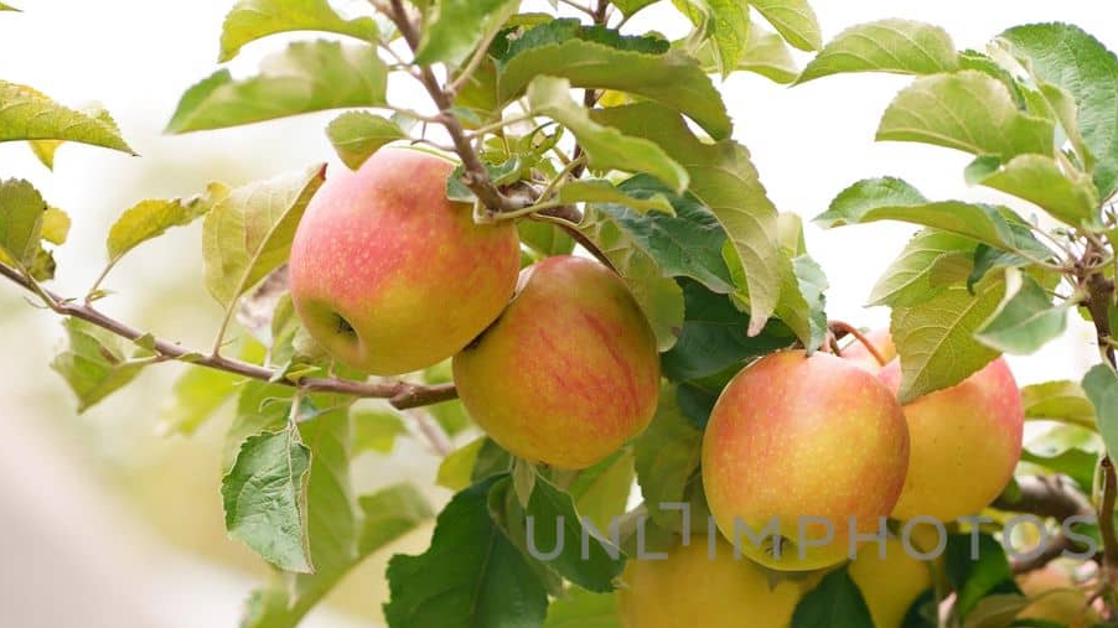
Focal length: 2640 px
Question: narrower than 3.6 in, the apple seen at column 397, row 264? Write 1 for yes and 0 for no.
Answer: 1

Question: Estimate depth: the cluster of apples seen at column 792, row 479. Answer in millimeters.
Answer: 807 mm

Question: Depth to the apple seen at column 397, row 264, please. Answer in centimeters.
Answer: 77.6 cm

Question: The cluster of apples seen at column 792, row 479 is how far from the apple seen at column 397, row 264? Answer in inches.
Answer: 5.3 in

